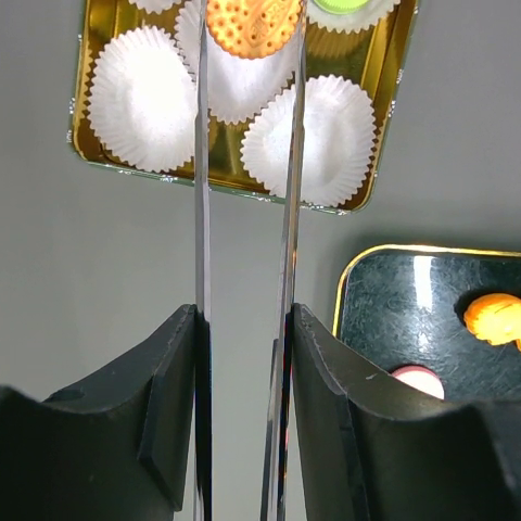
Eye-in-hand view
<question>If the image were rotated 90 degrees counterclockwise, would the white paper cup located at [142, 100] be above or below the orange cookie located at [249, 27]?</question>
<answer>below</answer>
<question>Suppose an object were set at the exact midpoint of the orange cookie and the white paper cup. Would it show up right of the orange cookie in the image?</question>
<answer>no</answer>
